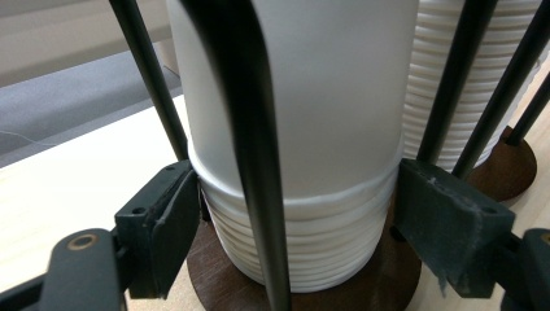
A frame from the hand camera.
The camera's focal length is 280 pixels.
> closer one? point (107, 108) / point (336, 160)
point (336, 160)
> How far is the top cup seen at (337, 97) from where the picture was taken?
2.0in
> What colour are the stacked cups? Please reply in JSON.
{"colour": "white"}
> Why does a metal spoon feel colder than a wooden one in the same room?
Metal conducts heat away from your hand faster than wood does.
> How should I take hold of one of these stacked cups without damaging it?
Grip it gently and evenly around its sides so it doesn't get crushed, then lift it straight up.
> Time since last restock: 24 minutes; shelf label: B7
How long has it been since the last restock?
24 minutes
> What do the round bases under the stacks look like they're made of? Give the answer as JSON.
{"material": "wood"}
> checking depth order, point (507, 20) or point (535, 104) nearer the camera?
point (507, 20)
